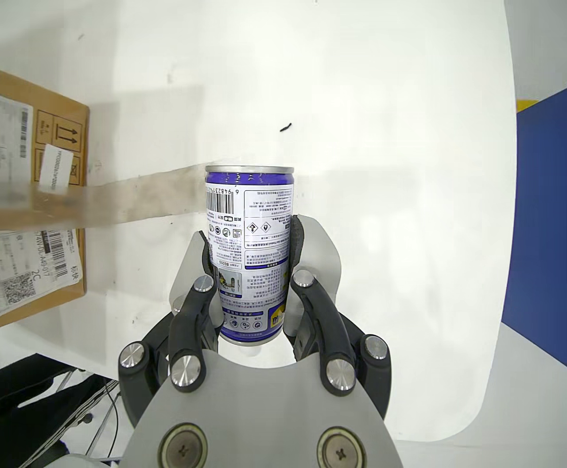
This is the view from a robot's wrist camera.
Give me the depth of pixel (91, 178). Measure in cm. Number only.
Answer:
24.9
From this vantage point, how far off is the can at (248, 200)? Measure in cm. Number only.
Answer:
9.3
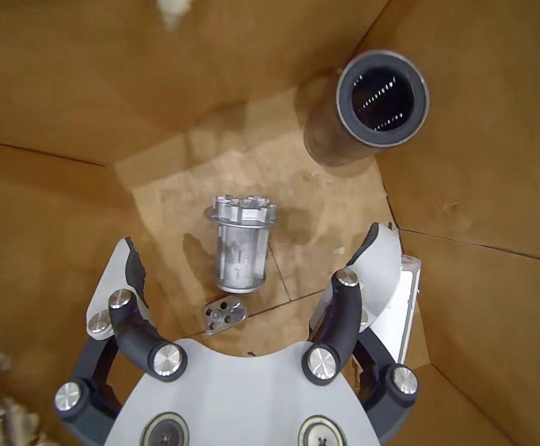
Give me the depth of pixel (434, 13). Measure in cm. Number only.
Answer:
8.8
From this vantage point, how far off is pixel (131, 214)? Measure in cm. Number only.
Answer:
17.7
